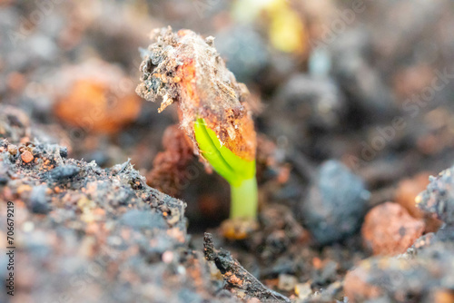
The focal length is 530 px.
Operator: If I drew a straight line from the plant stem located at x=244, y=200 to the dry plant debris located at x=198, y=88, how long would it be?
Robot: 1.4 cm
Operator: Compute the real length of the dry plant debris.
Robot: 1.0 cm
